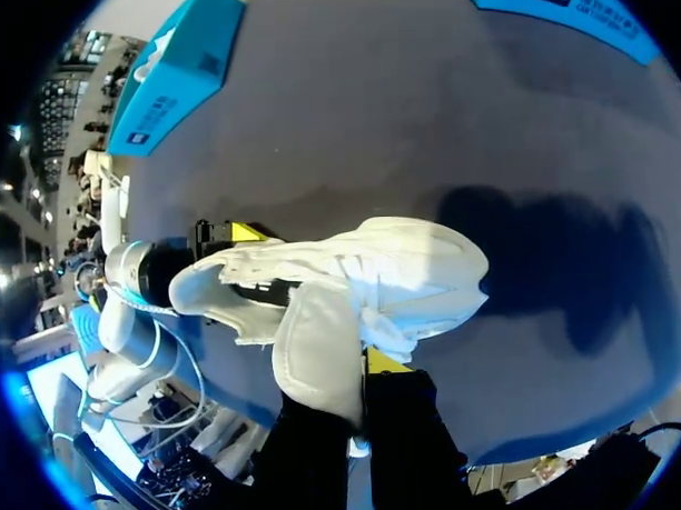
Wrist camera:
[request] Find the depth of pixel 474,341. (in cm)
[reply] 19.4 cm
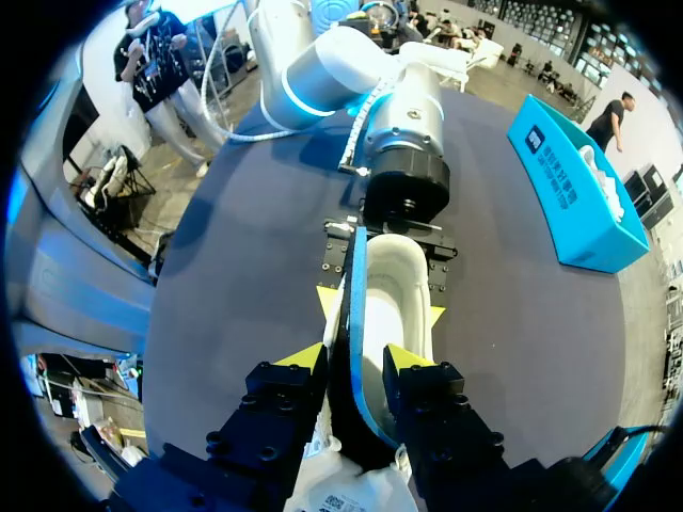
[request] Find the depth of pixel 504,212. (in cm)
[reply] 30.4 cm
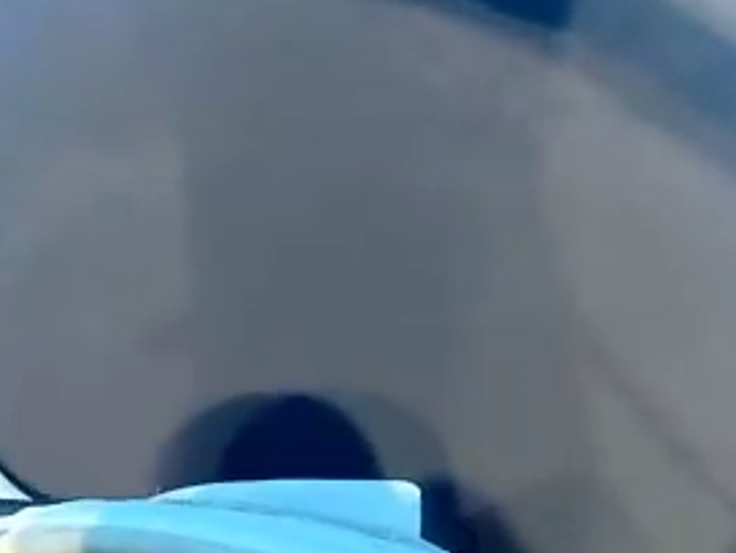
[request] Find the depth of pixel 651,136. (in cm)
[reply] 22.5 cm
